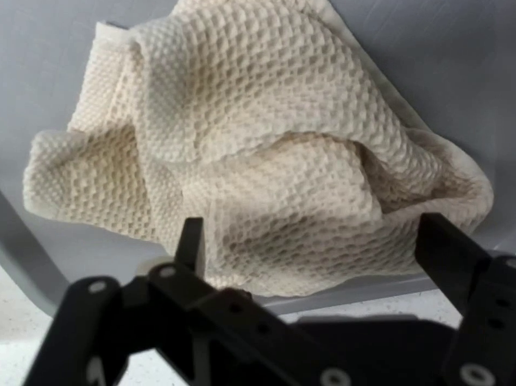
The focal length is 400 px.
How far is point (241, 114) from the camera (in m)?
0.17
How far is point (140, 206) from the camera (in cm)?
19.5
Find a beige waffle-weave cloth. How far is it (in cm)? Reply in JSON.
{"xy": [277, 103], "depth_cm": 15.9}
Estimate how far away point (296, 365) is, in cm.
7.2
